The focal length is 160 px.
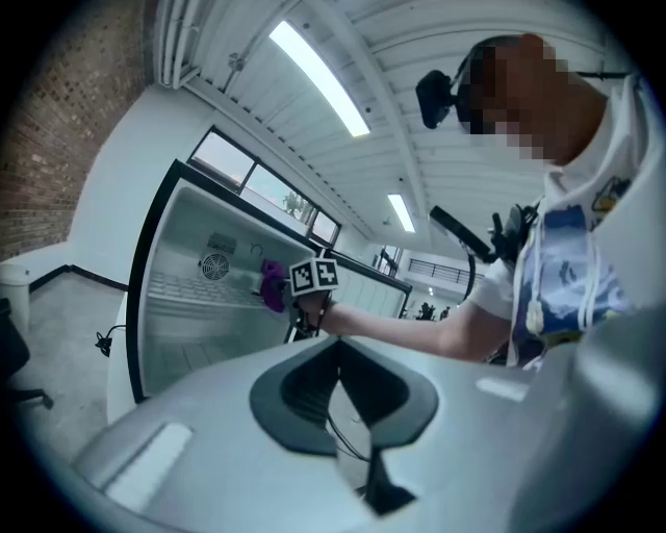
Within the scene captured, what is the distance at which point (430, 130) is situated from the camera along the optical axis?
112.7cm

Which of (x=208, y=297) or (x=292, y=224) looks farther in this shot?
(x=292, y=224)

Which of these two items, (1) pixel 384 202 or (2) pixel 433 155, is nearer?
(2) pixel 433 155

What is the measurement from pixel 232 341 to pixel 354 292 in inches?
17.75

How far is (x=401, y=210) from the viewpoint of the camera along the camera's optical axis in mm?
2212

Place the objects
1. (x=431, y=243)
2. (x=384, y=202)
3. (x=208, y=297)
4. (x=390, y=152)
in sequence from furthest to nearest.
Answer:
(x=431, y=243) > (x=384, y=202) > (x=390, y=152) > (x=208, y=297)

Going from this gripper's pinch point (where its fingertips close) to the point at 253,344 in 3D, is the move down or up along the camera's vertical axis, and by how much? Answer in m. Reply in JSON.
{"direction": "down", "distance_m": 0.228}

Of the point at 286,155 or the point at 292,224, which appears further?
the point at 292,224

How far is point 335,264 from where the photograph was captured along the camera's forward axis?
0.338 metres

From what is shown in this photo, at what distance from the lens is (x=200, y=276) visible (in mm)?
359

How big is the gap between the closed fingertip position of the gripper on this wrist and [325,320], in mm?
209

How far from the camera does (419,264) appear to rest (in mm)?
4047

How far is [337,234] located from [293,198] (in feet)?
4.800

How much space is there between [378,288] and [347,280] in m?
0.125

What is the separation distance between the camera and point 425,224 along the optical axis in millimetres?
2741

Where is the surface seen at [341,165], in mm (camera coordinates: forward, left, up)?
(2206, -118, 1486)

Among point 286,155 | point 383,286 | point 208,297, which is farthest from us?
point 286,155

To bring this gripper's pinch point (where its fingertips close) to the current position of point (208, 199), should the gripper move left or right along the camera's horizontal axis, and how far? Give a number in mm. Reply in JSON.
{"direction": "left", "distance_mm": 205}

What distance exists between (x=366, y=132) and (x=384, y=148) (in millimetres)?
609

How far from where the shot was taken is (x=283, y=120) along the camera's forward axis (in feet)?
5.208

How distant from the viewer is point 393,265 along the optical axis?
14.060 ft

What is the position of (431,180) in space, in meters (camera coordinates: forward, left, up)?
(1.776, -1.301, 1.080)

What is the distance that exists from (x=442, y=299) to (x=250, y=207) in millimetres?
4611

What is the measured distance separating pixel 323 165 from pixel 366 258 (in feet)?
9.629

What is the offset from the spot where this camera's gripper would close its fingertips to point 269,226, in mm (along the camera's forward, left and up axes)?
(191, 140, 124)

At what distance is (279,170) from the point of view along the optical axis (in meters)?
2.397

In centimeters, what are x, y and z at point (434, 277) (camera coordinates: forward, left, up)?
(376.7, -267.3, -44.0)
